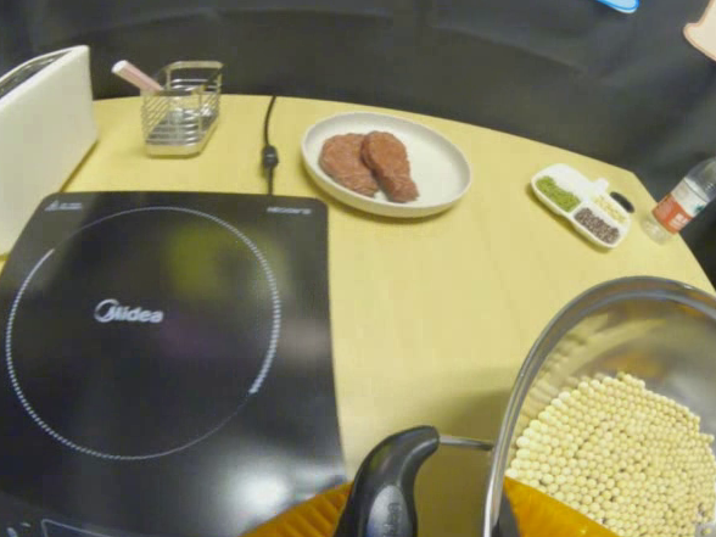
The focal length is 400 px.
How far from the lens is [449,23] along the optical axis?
1.596 ft

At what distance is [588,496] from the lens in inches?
5.31

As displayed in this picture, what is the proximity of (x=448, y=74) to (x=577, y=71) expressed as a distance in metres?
0.246

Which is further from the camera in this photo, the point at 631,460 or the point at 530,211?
the point at 530,211

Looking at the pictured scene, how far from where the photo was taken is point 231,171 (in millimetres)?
421

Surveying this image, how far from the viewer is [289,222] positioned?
1.051 ft

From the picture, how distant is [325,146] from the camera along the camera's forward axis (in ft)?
1.492

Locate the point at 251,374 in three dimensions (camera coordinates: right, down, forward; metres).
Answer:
(-0.069, 0.073, 0.228)

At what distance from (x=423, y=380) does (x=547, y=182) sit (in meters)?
0.421

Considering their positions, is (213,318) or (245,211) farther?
(245,211)

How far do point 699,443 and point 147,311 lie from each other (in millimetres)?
391

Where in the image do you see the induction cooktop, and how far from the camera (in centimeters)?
(152, 363), 21.7 centimeters

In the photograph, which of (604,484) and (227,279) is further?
(227,279)

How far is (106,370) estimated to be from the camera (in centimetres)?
20.4

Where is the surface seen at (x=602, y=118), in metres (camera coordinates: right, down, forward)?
(0.476, -0.366, 0.626)

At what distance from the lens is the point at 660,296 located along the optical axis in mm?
172

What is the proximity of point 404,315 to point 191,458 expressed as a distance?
22.0 cm

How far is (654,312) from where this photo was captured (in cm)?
17.8

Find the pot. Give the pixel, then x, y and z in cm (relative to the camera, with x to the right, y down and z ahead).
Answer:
(652, 424), at (17.7, 10.8, 16.9)
